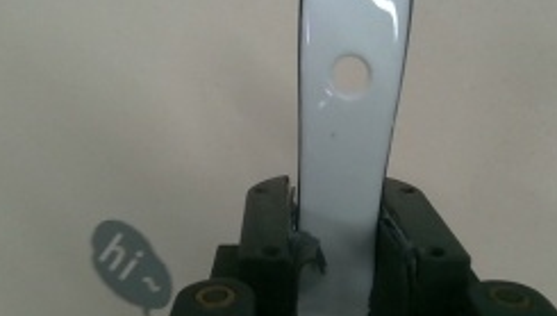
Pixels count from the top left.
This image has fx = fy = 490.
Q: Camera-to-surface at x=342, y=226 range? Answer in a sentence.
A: The surface at x=342, y=226 appears at a camera distance of 9.0 cm.
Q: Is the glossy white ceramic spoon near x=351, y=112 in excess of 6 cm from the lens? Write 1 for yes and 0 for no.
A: 1
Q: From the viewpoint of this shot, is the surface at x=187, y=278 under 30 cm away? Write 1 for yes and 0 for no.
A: 1
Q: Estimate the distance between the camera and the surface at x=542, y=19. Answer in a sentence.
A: Seen from the camera, the surface at x=542, y=19 lies at a depth of 13.8 cm.
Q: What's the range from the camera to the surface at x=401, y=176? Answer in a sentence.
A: The surface at x=401, y=176 lies at roughly 13.7 cm from the camera.
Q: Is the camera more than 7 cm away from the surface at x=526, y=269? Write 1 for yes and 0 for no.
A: 1
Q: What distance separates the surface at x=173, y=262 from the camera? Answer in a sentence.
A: The photo places the surface at x=173, y=262 at a depth of 14.5 cm.
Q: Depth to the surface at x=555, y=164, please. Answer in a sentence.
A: Seen from the camera, the surface at x=555, y=164 lies at a depth of 13.0 cm.
